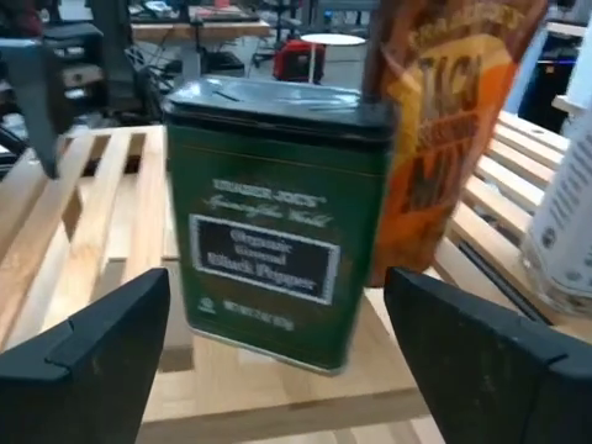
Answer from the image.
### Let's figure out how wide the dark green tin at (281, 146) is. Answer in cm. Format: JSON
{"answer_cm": 5.6}

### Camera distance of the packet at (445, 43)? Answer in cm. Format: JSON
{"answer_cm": 12.0}

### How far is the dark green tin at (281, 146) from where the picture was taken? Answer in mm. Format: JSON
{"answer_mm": 95}

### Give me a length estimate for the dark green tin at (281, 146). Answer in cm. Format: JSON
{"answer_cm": 8.5}

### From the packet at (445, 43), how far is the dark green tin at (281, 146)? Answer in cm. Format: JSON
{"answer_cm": 6.8}

